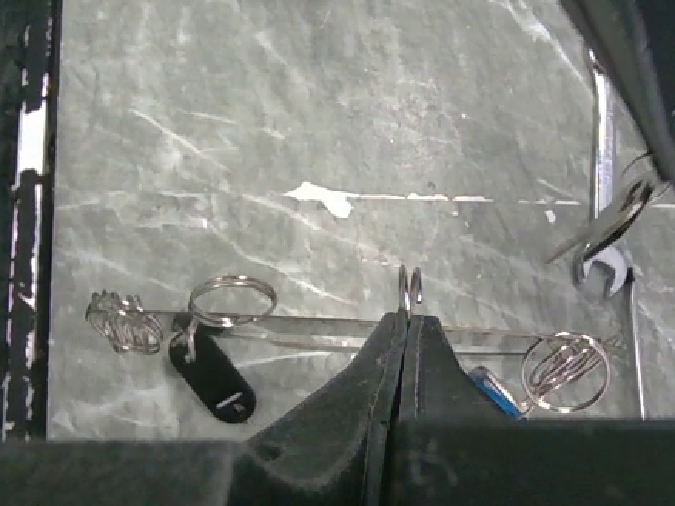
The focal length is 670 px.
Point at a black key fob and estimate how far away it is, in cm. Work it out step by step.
Position in the image: (202, 363)
Endpoints: (182, 335), (243, 420)
Size in the image = √((243 - 182)² + (420 - 335)²) = 105 px
True size ≈ 4.7 cm
Distance = focal length × true size / size in the image = 670 × 4.7 / 105 = 30.0 cm
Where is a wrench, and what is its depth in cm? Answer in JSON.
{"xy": [620, 267], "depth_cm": 39.4}
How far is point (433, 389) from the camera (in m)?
0.098
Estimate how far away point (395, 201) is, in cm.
35.6
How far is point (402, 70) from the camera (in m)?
0.376
